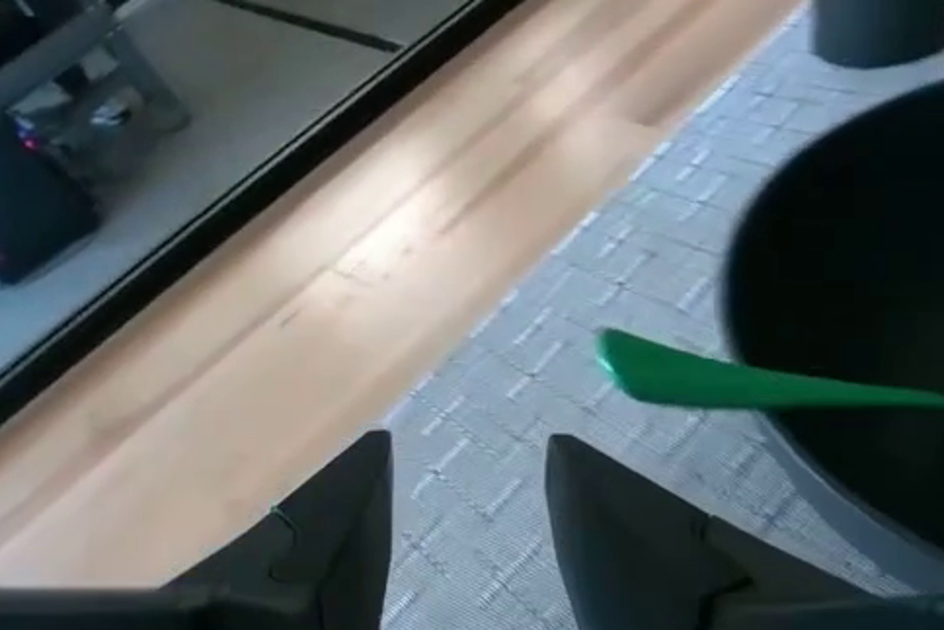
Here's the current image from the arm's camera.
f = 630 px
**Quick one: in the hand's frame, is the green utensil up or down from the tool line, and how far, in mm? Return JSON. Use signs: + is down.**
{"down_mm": -9}

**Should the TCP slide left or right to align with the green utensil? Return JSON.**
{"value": "right"}

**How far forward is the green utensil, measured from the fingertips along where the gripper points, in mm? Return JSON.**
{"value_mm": 19}

